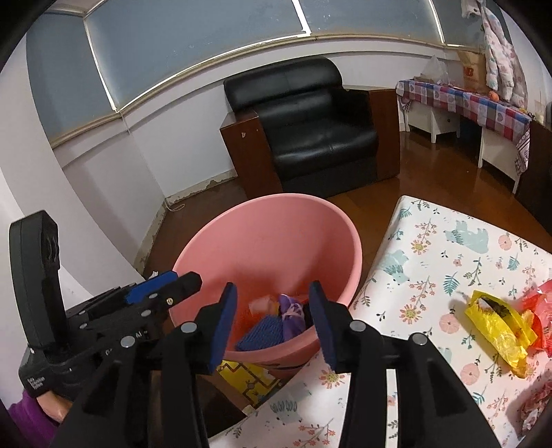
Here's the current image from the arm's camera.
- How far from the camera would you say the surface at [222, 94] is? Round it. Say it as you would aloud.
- one hundred twenty-seven centimetres
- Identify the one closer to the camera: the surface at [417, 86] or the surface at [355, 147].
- the surface at [355, 147]
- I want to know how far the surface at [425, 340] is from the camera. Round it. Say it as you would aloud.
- six centimetres
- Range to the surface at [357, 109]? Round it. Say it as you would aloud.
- ninety-four centimetres
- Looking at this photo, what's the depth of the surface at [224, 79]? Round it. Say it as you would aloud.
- one hundred twenty centimetres
